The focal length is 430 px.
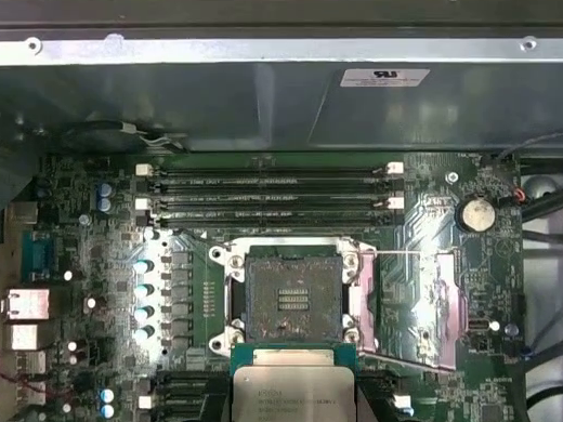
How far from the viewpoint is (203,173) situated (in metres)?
0.267

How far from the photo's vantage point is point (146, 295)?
0.841ft

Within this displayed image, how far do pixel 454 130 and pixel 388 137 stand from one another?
0.115 ft

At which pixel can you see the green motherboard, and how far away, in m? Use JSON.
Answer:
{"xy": [96, 280], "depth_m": 0.261}

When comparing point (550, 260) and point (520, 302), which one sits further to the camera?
point (550, 260)

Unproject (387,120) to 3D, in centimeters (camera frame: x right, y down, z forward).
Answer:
(5.2, -4.4, 21.5)

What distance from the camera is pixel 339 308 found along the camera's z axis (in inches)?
10.21

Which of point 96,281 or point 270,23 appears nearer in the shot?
point 270,23

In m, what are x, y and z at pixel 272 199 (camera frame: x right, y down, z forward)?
(-0.006, -0.007, 0.266)

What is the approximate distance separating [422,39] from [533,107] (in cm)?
9.2

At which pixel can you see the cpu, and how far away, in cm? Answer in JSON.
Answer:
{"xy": [293, 405], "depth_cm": 14.8}

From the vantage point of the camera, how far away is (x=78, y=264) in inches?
10.29

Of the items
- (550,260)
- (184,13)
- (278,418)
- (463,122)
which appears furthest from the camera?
(550,260)

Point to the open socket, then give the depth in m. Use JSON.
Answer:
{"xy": [291, 297], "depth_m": 0.260}

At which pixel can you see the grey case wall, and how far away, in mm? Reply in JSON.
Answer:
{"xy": [248, 96], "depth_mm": 168}

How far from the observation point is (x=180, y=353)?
0.258 metres

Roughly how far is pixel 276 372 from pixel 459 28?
123 millimetres

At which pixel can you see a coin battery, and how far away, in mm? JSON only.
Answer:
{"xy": [476, 214], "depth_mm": 265}

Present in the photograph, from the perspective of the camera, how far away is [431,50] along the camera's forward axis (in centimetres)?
12.3

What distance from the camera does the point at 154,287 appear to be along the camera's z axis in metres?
0.261

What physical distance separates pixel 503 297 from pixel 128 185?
245 millimetres

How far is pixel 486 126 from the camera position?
223 mm
